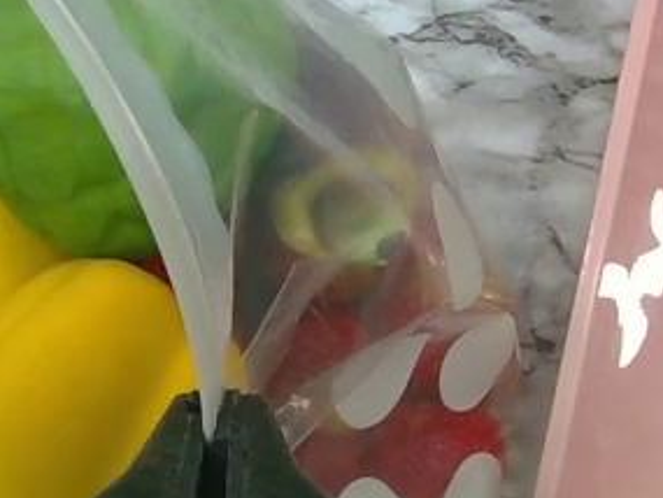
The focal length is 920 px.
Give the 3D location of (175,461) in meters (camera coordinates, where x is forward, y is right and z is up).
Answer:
(0.109, -0.019, -0.026)

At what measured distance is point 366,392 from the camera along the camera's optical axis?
7.86 inches

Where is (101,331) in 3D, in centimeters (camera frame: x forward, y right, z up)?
(15.7, -4.0, -1.5)

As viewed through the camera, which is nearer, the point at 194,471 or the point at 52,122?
the point at 194,471

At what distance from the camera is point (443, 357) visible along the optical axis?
221 millimetres

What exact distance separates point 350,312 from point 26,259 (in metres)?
0.07

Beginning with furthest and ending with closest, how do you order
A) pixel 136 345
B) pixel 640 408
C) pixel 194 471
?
1. pixel 640 408
2. pixel 136 345
3. pixel 194 471

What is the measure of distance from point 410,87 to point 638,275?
102mm

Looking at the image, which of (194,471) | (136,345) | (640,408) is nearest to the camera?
(194,471)

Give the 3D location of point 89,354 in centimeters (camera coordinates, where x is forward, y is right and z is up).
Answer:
(15.4, -4.2, -1.8)

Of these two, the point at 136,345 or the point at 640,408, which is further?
the point at 640,408

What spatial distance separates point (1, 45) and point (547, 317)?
0.704ft

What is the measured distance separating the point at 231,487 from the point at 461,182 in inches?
9.48

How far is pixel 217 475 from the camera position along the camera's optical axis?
107 mm

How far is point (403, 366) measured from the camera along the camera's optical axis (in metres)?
0.21

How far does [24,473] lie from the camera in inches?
5.54

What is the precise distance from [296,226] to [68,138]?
0.05 metres

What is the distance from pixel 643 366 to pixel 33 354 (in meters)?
0.23

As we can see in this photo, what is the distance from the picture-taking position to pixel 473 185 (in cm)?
32.8

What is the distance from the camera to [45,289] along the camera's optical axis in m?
0.16

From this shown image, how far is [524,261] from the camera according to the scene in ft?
1.06

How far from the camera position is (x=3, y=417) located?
0.469ft

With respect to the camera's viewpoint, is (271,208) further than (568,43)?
No
